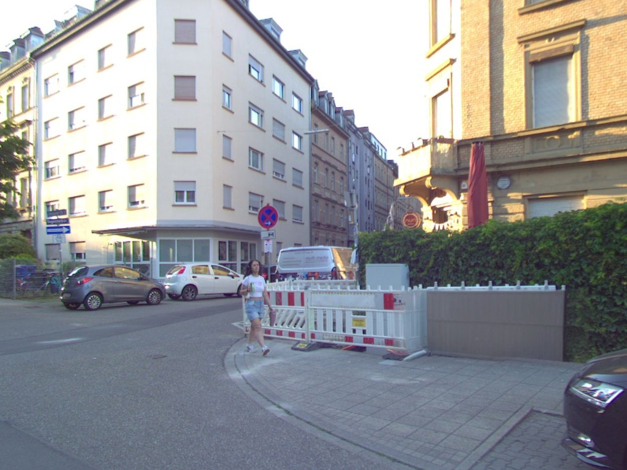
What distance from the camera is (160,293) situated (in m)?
18.4

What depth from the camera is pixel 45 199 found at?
1394 inches

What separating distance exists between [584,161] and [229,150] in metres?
20.0

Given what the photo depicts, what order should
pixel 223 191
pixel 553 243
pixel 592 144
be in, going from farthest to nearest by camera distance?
1. pixel 223 191
2. pixel 592 144
3. pixel 553 243

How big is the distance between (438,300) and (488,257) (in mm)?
1334

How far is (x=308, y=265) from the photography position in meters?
13.5

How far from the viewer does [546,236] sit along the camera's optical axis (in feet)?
24.8

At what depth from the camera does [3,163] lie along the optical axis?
64.3 feet

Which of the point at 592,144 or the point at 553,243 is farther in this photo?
the point at 592,144

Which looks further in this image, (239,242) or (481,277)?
(239,242)

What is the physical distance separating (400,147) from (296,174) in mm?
22929

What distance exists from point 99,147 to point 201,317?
2072 cm

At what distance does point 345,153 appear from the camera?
53.1 m

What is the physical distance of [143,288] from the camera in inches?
696

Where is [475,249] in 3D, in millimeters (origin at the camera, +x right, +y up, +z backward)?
(2693, -237, -8345)

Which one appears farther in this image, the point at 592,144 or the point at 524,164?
the point at 524,164

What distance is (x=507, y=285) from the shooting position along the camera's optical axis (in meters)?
7.84

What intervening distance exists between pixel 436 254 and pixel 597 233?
249 centimetres

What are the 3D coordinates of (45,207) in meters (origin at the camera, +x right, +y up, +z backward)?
(-19.06, 1.85, -35.69)

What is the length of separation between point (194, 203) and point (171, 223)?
157 centimetres

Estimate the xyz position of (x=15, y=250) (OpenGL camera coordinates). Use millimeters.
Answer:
(-19321, -993, -32523)

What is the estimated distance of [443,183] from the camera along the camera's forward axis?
15825 millimetres

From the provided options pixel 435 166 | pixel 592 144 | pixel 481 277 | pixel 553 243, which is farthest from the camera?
pixel 435 166
